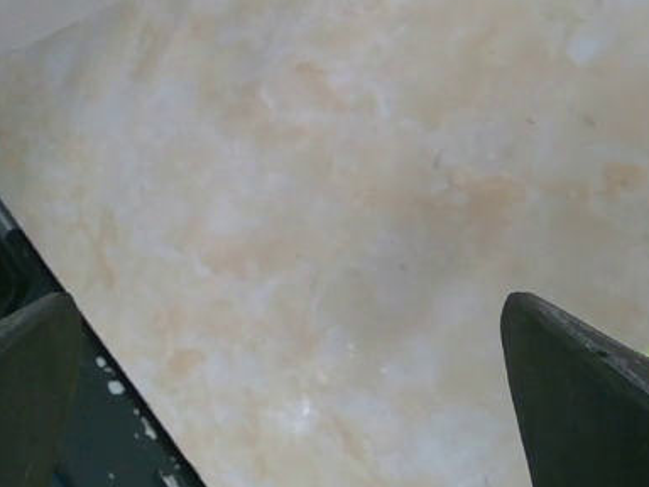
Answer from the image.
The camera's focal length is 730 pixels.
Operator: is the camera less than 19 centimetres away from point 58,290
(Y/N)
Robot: N
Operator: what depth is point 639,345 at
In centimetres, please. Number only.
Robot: 24.9
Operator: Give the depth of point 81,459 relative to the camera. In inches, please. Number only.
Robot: 14.9
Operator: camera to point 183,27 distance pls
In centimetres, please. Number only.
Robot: 40.7
